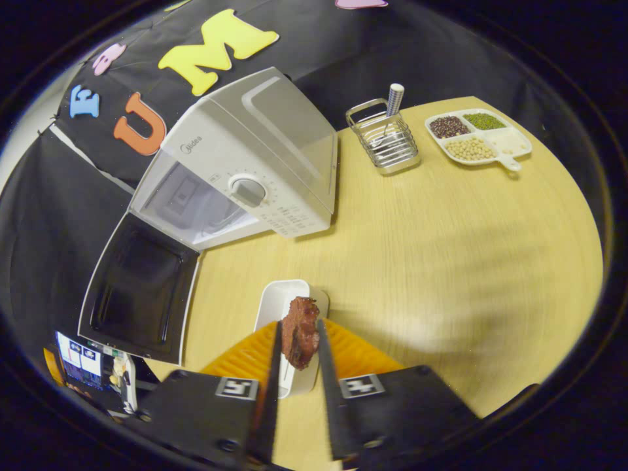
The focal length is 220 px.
> the reddish-brown chicken leg located at [300, 331] or the table located at [458, 261] nearer to camera
The reddish-brown chicken leg
> distance camera the microwave located at [255, 164]
A rough figure will do. Don't use digits.
Seven inches
> How far apart, point to point, are the table located at [458, 261] and the microwave located at [255, 164]? A rough figure will do. Don't use digits.
Nine inches
> Which is closer to the camera if you compare the surface at [304, 229] and the white dish located at [278, 307]?
The white dish located at [278, 307]
> Work out how far the white dish located at [278, 307] is from the reddish-brown chicken leg located at [300, 331]. A rough figure will do. Don't use digits.
Five inches
> The surface at [439, 331] and the surface at [290, 179]: which one is nearer to the camera?
The surface at [439, 331]
